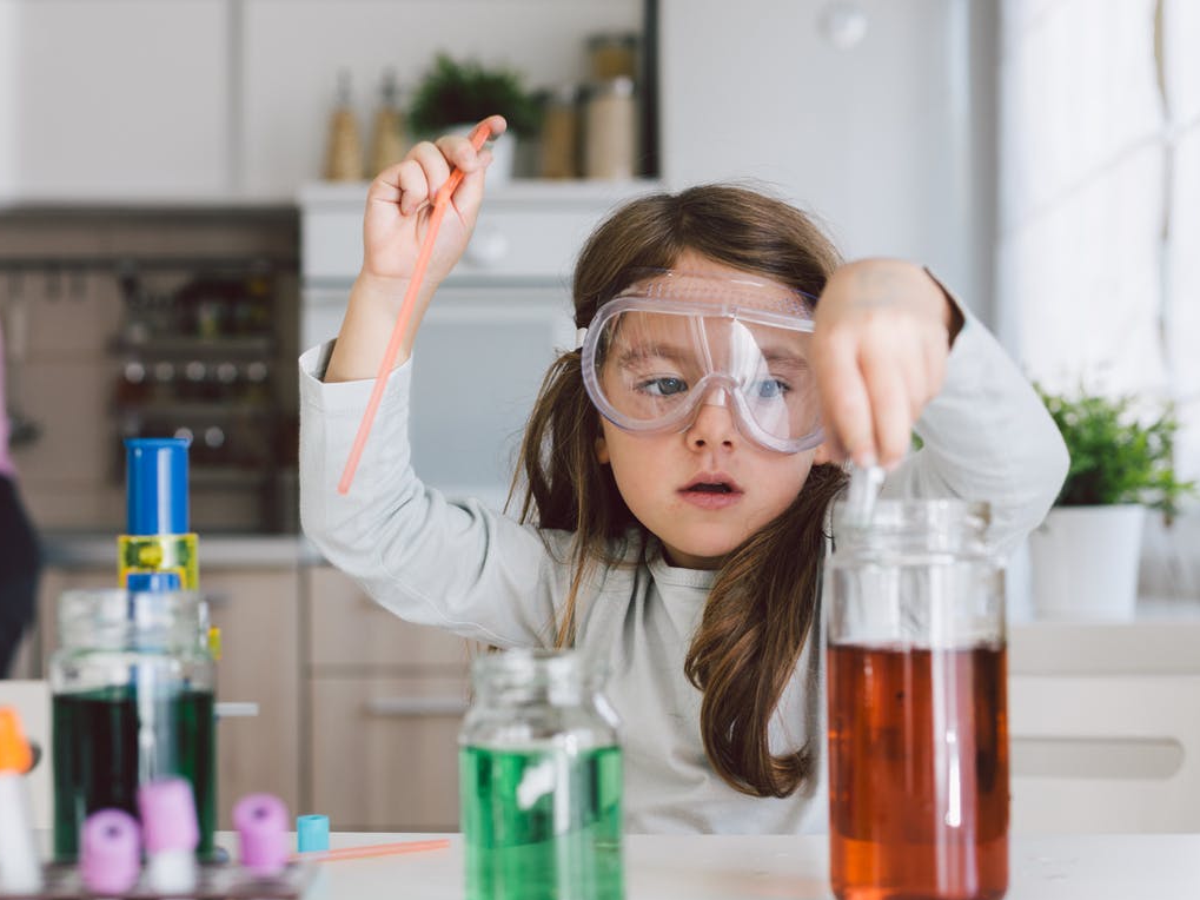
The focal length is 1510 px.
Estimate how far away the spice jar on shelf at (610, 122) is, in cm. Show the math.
Edge pixels: (614, 77), (614, 182)
True size ≈ 21.9 cm
Size in the image = 182 − 77 = 105 px
Distance from the camera = focal length × true size ÷ size in the image = 1510 × 21.9 ÷ 105 = 314.9 cm
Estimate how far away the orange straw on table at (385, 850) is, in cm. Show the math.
Edge pixels: (307, 857), (450, 843)
True size ≈ 7.0 cm
Size in the image = √((450 − 307)² + (857 − 843)²) = 144 px
Distance from the camera = focal length × true size ÷ size in the image = 1510 × 7.0 ÷ 144 = 73.4 cm
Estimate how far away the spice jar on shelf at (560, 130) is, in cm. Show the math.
Edge pixels: (559, 91), (556, 180)
True size ≈ 19.1 cm
Size in the image = √((559 − 556)² + (180 − 91)²) = 89 px
Distance from the camera = focal length × true size ÷ size in the image = 1510 × 19.1 ÷ 89 = 324.1 cm
